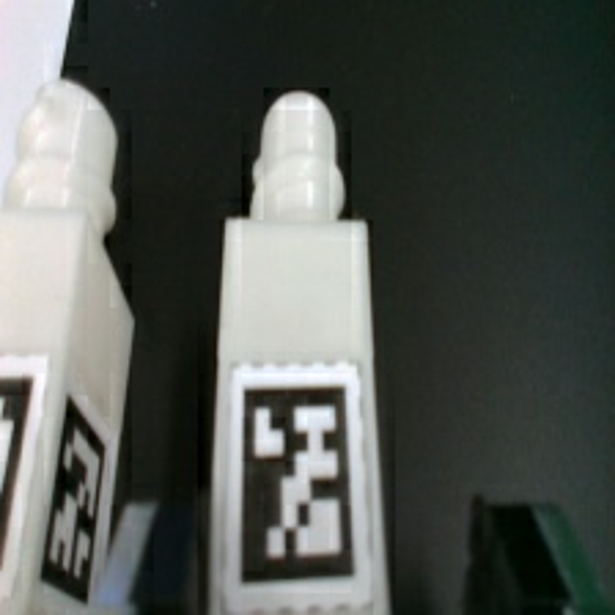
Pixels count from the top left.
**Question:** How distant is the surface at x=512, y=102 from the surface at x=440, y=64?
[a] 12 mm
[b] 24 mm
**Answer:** b

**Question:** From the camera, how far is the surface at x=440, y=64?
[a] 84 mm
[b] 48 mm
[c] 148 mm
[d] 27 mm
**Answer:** c

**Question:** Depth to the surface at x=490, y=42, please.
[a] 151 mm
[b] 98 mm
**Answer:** a

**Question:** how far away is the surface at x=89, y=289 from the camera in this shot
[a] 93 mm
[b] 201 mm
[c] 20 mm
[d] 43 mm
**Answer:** a

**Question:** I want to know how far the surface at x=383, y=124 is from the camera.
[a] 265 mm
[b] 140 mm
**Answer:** b

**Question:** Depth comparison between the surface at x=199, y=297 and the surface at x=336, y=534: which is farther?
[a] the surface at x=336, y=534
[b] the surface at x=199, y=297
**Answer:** b

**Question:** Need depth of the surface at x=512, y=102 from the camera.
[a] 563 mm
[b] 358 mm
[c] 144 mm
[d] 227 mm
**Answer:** c

